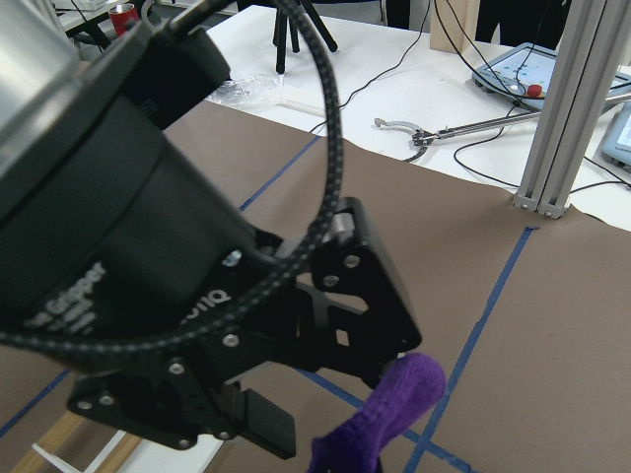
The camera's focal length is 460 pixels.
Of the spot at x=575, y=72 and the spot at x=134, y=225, the spot at x=134, y=225 is higher.
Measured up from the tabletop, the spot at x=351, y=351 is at twelve inches.
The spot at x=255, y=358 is thirteen inches above the tabletop.
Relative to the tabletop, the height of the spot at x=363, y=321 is thirteen inches.
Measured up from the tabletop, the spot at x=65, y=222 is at sixteen inches.
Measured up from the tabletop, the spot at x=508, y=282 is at zero inches.
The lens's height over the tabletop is nineteen inches.
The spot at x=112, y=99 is seventeen inches above the tabletop.
